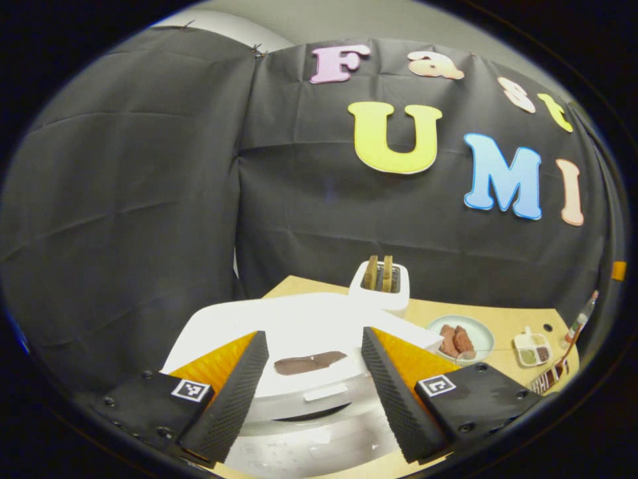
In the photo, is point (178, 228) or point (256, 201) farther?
point (256, 201)

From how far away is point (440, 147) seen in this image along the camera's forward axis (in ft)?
1.998

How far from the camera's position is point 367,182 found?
737mm

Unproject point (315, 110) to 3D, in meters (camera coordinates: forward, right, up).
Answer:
(0.731, -0.007, 0.606)

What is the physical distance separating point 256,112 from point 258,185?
0.418m

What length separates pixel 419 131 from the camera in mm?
622

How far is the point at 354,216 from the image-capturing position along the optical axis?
78.6 centimetres

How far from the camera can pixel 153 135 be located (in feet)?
1.611

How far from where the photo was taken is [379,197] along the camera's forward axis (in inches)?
28.99

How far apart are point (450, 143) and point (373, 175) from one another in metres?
0.340

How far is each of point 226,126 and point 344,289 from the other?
94.1 cm

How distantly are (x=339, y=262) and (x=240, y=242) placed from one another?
0.512 metres

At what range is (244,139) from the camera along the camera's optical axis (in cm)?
85.1

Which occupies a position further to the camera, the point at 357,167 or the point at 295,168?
the point at 295,168

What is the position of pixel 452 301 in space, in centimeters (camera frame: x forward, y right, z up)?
(71.4, 55.5, -28.2)

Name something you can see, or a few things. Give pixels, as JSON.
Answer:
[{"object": "light wooden table", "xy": [500, 319]}, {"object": "white toaster", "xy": [381, 289]}, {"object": "white rice cooker", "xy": [308, 399]}]

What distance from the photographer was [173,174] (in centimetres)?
61.4
